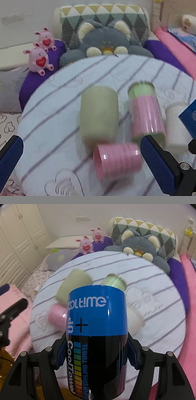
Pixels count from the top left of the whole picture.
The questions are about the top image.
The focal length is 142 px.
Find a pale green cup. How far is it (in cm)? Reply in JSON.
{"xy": [99, 116], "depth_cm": 23.4}
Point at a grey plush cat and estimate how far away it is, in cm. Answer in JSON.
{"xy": [104, 41], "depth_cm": 85.1}
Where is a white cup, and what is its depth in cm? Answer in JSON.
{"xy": [174, 126], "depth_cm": 21.5}
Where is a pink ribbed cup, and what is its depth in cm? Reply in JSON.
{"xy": [117, 160], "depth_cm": 18.4}
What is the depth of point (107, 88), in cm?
26.7
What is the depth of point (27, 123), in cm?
31.1
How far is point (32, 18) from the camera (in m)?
1.07
